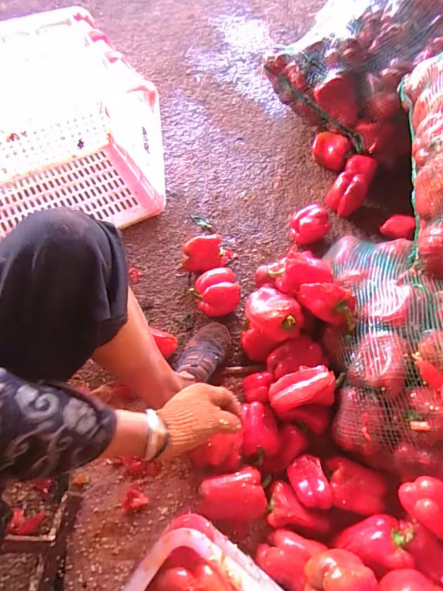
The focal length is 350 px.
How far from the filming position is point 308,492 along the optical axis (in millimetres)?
595

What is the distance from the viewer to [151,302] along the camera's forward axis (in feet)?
2.653

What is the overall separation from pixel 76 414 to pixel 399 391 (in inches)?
19.60

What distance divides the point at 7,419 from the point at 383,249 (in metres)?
0.741

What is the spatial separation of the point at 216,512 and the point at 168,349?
304mm

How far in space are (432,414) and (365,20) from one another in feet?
3.118

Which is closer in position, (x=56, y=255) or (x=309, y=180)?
(x=56, y=255)

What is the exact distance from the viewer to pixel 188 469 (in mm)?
672

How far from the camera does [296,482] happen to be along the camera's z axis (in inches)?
24.21

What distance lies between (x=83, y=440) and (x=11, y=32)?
69.1cm

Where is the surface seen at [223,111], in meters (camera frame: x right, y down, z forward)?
(0.005, -0.575, 1.097)

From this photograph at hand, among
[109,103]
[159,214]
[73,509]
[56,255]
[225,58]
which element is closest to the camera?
[56,255]

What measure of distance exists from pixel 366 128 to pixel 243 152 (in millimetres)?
330

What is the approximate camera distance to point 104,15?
1178 mm

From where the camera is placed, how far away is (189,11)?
1218 mm

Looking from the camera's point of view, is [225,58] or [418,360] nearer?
[418,360]

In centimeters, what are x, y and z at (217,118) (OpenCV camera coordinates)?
(-1.1, -54.9, 108.5)

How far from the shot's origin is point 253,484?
2.002 feet

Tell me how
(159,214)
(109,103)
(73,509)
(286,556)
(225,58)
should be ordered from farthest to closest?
1. (225,58)
2. (159,214)
3. (109,103)
4. (73,509)
5. (286,556)

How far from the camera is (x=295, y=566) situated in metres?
0.553

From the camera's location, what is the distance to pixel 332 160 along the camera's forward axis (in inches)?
39.30

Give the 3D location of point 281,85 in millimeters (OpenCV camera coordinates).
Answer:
(161, -567, 947)

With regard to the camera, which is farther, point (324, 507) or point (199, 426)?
point (324, 507)
